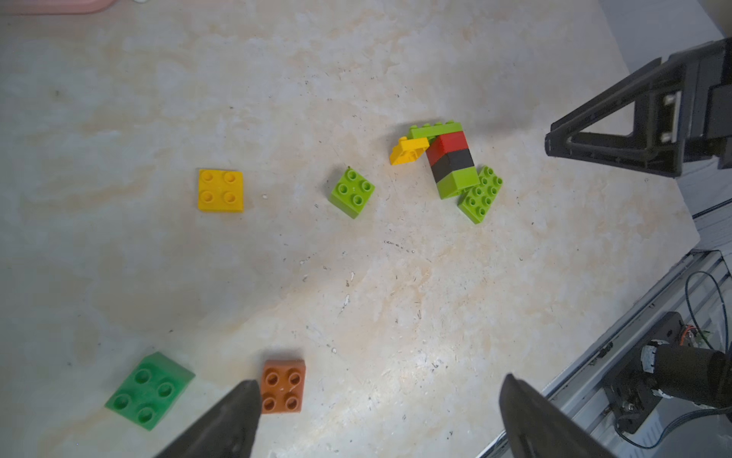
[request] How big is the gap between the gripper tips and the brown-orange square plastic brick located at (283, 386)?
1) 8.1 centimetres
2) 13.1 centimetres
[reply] 2
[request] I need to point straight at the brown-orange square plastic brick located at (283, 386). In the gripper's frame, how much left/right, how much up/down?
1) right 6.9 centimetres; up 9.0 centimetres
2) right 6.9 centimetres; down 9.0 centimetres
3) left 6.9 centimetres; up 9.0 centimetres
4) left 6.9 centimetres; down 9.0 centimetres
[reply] 4
